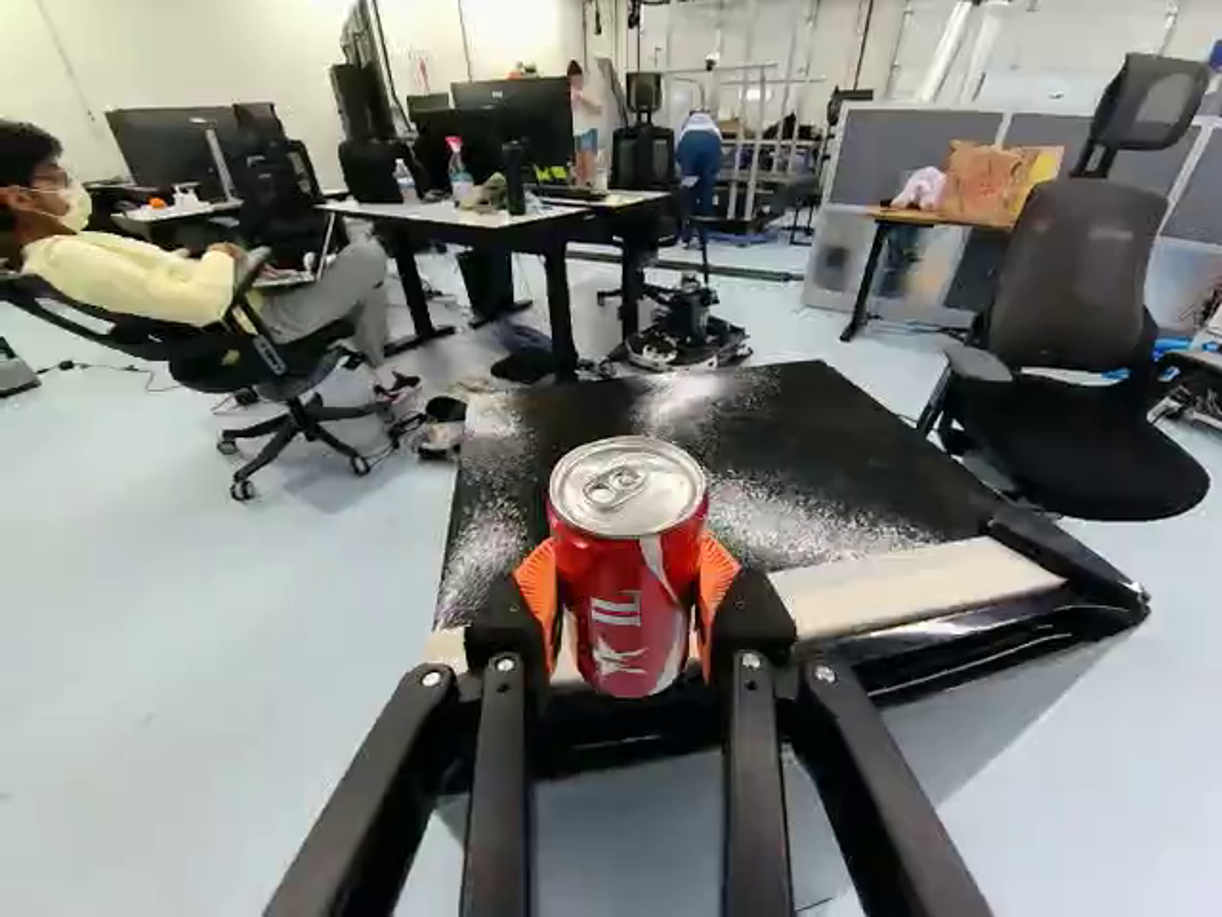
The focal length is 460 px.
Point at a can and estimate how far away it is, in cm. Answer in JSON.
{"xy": [631, 562], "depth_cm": 15.6}
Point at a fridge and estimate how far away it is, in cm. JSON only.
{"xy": [736, 430], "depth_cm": 48.3}
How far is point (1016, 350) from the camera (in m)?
1.22
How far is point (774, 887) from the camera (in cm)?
7.9
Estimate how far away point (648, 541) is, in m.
0.15
